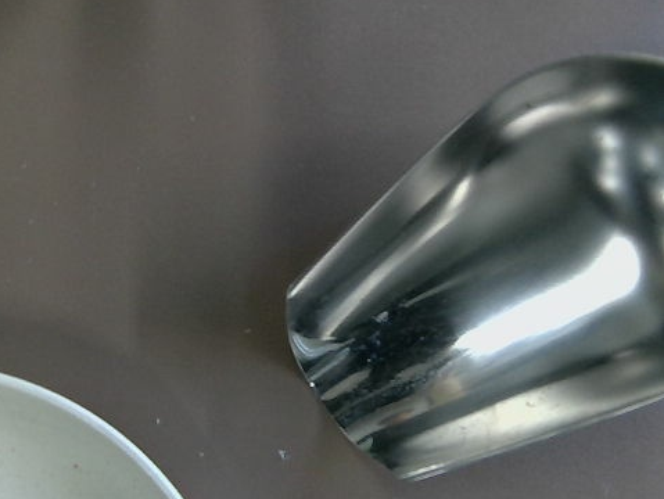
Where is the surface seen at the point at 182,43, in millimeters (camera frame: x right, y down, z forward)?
(-55, -75, 233)

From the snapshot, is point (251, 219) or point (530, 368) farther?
point (251, 219)

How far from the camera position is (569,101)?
194 mm

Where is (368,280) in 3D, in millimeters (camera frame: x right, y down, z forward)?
(11, 10, 205)

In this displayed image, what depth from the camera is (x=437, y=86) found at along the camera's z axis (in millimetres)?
230

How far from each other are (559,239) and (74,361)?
0.170 metres

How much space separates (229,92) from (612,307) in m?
0.147

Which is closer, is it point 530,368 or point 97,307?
point 530,368

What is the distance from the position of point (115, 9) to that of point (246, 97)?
0.059 meters

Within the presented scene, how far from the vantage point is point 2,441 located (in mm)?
219

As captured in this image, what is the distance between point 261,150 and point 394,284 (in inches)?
2.73

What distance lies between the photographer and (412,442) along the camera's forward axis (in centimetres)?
20.7

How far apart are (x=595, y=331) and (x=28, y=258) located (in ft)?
0.636

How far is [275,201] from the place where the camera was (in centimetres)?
22.8

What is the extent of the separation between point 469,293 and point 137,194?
0.396 ft

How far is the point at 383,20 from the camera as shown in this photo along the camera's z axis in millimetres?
233

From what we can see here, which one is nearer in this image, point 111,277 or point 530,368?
point 530,368

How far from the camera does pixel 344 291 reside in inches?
8.13

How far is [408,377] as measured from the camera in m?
0.208

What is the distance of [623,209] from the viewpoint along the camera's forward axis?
7.94 inches

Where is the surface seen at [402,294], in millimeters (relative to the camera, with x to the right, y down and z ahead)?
(23, 14, 206)
